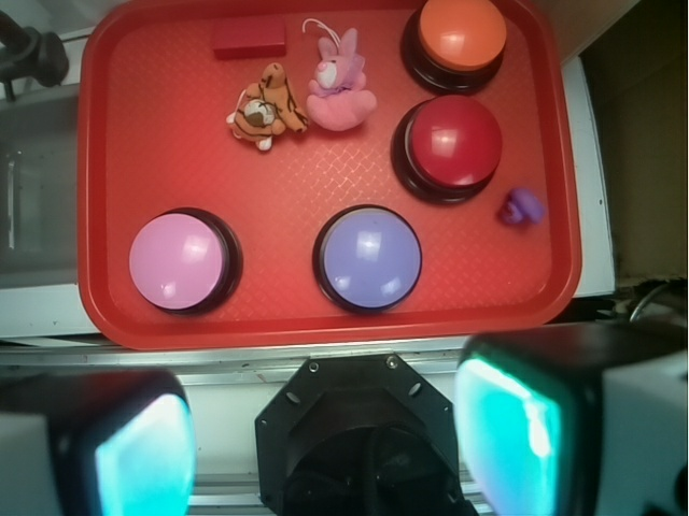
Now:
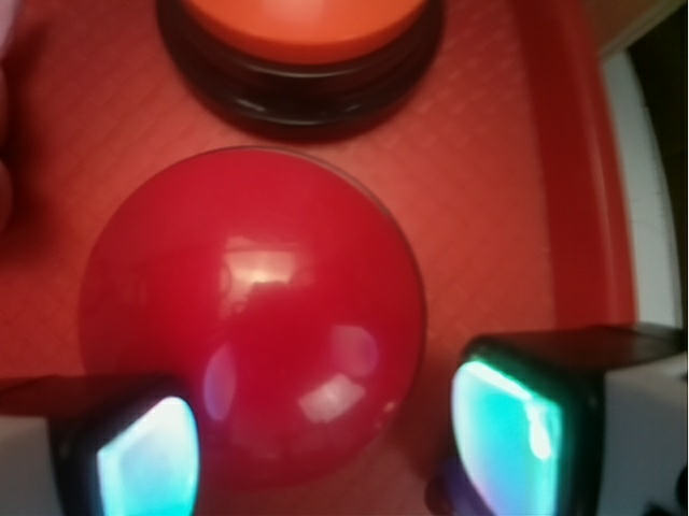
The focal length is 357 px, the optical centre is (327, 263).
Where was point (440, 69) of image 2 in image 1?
[495, 69]
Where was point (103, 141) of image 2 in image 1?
[379, 94]
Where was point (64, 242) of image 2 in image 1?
[368, 128]
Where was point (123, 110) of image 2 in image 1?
[384, 83]
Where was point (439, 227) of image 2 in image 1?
[495, 126]
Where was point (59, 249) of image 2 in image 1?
[367, 130]
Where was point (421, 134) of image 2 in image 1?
[488, 93]
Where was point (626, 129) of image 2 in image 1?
[576, 91]
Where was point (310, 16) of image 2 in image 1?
[459, 57]
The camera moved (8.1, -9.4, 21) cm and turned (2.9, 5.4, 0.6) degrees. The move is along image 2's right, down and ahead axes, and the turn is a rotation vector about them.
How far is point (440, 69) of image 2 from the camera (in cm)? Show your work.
Same point in image 1: (495, 69)
Lens distortion: too large to triangulate
Depth by eye ≈ 11.7 cm
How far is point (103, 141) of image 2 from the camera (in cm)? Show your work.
Same point in image 1: (379, 94)
Lens distortion: too large to triangulate
Depth by eye ≈ 10.1 cm
